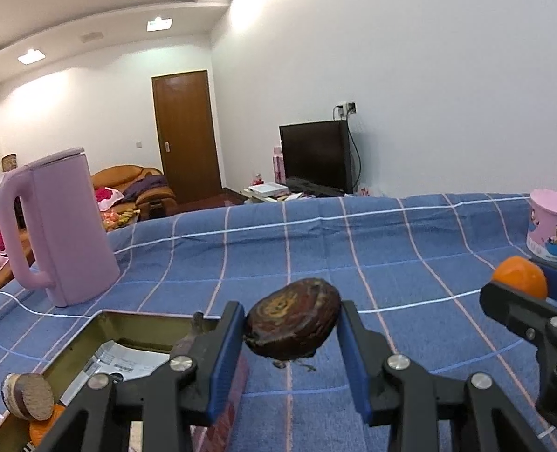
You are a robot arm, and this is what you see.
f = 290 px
[request] Please determine whether the spot at (383, 386) is closer to the camera than the spot at (263, 145).
[reply] Yes
[request] Which is further off, the spot at (334, 134) or the spot at (124, 364)?
[reply] spot at (334, 134)
[request] How far does the spot at (218, 72) lie from the point of view of this shot in feet? Digits only.
[reply] 12.1
